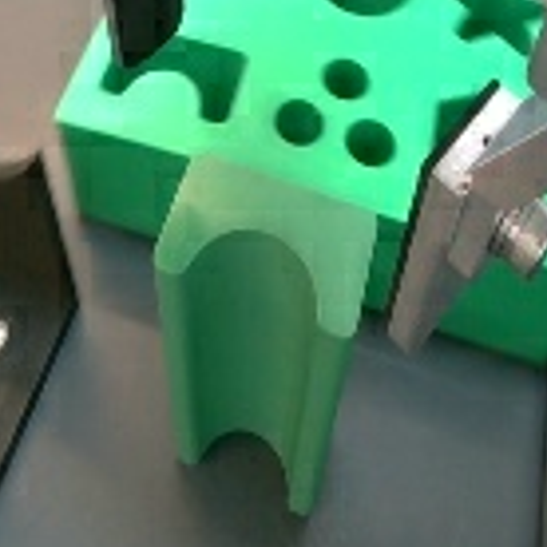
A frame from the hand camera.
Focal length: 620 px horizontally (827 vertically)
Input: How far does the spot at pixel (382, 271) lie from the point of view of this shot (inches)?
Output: The spot at pixel (382, 271) sits about 10.7 in away.
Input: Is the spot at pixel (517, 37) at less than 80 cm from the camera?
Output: yes
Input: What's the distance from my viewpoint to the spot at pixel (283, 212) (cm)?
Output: I'd say 18.3 cm.
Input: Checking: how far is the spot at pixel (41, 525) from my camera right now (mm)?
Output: Estimated at 237 mm.
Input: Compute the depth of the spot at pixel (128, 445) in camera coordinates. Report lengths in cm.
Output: The depth is 25.4 cm.
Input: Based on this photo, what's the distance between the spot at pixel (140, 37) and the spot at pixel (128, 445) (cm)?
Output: About 14.2 cm, straight-line.
